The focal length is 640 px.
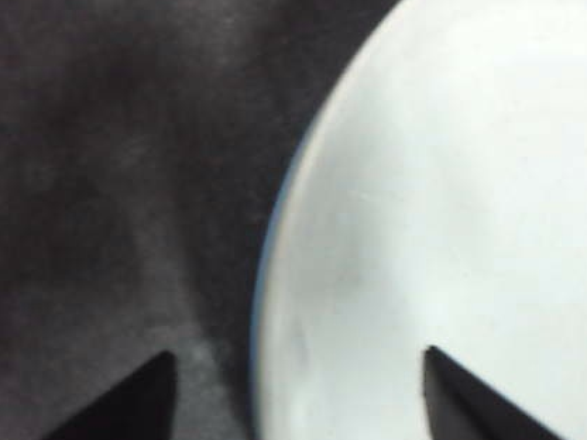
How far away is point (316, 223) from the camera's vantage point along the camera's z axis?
14.7cm

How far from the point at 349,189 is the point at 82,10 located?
73 millimetres

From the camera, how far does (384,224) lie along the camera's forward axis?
16.1 cm

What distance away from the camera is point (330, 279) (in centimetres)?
15.3

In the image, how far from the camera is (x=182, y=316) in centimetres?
15.1

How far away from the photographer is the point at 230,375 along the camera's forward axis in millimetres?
154

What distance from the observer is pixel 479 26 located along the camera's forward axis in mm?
164

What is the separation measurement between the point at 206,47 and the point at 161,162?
0.098 feet

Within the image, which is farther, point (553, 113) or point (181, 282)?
point (553, 113)

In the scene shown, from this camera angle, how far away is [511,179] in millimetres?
176

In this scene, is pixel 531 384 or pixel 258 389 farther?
pixel 531 384

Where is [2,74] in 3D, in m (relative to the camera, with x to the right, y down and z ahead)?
(-0.063, -0.032, 0.139)

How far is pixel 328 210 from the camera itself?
0.491 feet

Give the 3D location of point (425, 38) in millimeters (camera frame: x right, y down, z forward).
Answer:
(32, -44, 156)

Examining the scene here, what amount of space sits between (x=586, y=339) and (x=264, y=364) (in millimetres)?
105

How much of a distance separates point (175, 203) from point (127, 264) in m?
0.018

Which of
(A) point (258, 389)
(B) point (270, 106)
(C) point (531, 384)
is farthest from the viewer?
(C) point (531, 384)

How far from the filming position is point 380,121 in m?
0.156

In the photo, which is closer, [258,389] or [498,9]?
[258,389]

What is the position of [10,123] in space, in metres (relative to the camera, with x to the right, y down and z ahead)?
(-0.061, -0.021, 0.140)

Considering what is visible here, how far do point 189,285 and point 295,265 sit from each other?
0.087ft

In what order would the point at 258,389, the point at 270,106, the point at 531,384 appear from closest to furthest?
the point at 258,389 < the point at 270,106 < the point at 531,384

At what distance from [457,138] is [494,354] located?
0.059 m
